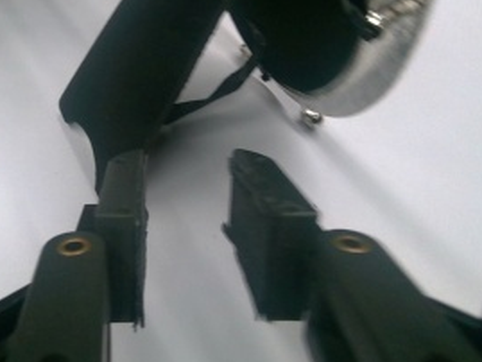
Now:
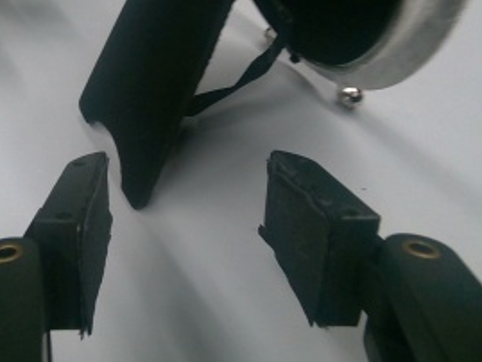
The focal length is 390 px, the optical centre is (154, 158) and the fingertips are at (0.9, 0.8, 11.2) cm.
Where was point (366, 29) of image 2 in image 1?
[327, 65]
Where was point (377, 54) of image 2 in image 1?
[335, 89]
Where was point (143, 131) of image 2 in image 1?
[120, 137]
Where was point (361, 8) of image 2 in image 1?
[320, 46]
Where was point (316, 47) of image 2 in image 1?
[284, 71]
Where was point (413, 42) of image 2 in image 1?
[364, 84]
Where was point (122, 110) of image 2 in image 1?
[101, 114]
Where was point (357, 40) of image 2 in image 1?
[319, 72]
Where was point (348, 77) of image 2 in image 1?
[311, 103]
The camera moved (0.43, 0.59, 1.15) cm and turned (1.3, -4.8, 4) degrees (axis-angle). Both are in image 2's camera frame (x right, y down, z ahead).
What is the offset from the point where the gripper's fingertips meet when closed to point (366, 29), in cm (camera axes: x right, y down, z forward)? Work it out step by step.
Match in image 1: (327, 65)
Lens distortion: small
Without the rotation = (327, 65) rotated by (-1.3, 4.8, -4) degrees = (360, 57)
Parallax in y = 57 - 29 = 28 px
Pixels from centre = 57 - 158 = -101 px
Depth = (focal length × move down - pixels from centre × move ahead) / parallax = (390 × 0.59 - (-101) × 1.15) / 28 = (230.1 - (-116.15)) / 28 = 346.25 / 28 = 12.4 cm
Right of the camera = (x - centre x) × depth / focal length = (366 - 154) × 12.4 / 390 = 6.7 cm
Down from the camera = (y - centre y) × depth / focal length = (29 - 158) × 12.4 / 390 = -4.1 cm
From the fingertips = (right, down, depth) - fingertips = (6.7, -4.1, 12.4) - (0.9, 0.8, 11.2) = (5.8, -4.9, 1.2) cm
Between the fingers? no
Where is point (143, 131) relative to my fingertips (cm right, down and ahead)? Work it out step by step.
Match in image 1: (120, 137)
Lens distortion: small
Without the rotation = (120, 137) rotated by (-1.3, 4.8, -4) degrees = (152, 147)
Parallax in y = 147 - 131 = 16 px
Pixels from centre = 147 - 158 = -11 px
Depth = (focal length × move down - pixels from centre × move ahead) / parallax = (390 × 0.59 - (-11) × 1.15) / 16 = (230.1 - (-12.65)) / 16 = 242.75 / 16 = 15.2 cm
Right of the camera = (x - centre x) × depth / focal length = (143 - 154) × 15.2 / 390 = -0.4 cm
Down from the camera = (y - centre y) × depth / focal length = (131 - 158) × 15.2 / 390 = -1.1 cm
From the fingertips = (right, down, depth) - fingertips = (-0.4, -1.1, 15.2) - (0.9, 0.8, 11.2) = (-1.3, -1.9, 4.0) cm
Between the fingers? no
